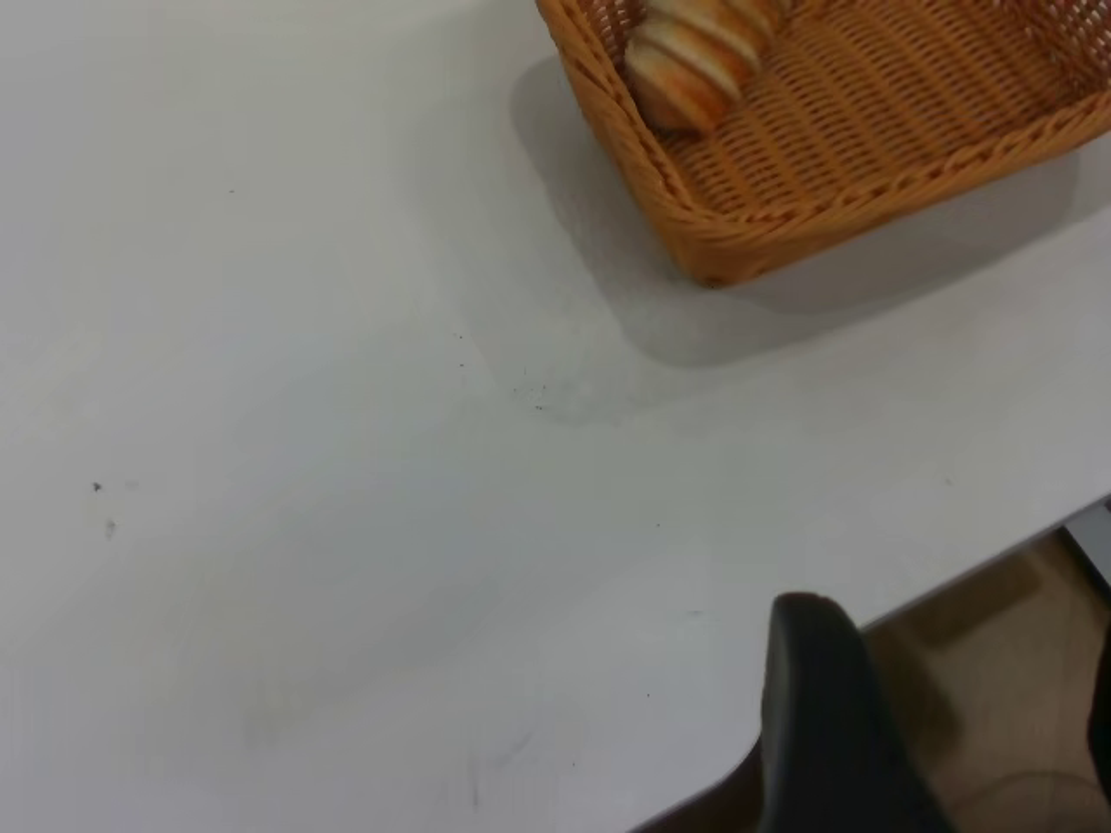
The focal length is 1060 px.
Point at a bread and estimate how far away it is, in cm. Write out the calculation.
Position in the image: (696, 52)
Endpoints: (627, 66), (761, 66)
Span in the image = 761 - 627 = 134 px
True span: about 6.6 cm
Depth = focal length * true span / span in the image = 1060 * 6.6 / 134 = 52.2 cm
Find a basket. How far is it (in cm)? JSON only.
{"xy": [889, 104], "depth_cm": 53.5}
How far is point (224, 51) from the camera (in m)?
0.561
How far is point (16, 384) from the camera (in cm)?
47.0
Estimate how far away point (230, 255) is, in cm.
50.3
